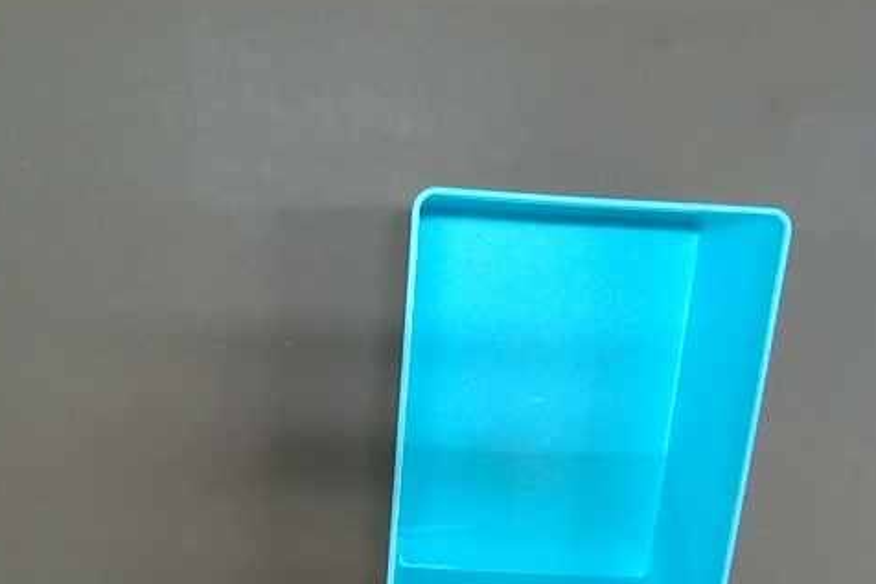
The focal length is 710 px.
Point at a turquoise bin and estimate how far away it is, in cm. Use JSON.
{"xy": [589, 334], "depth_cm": 56.1}
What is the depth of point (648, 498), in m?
0.590
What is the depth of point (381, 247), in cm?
54.5
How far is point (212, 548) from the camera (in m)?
0.597
